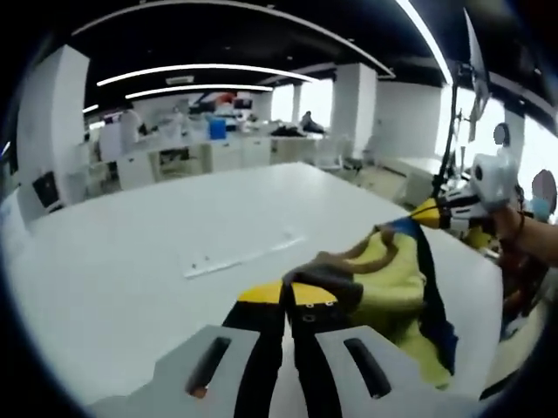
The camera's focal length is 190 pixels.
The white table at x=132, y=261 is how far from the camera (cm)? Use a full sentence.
Looking through the camera, the white table at x=132, y=261 is about 29.1 cm away.
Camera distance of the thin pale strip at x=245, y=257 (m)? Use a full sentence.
The distance from the camera to the thin pale strip at x=245, y=257 is 0.364 m.
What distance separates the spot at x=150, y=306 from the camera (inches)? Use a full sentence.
Seen from the camera, the spot at x=150, y=306 lies at a depth of 8.5 in.
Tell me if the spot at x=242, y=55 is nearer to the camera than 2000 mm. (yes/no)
no
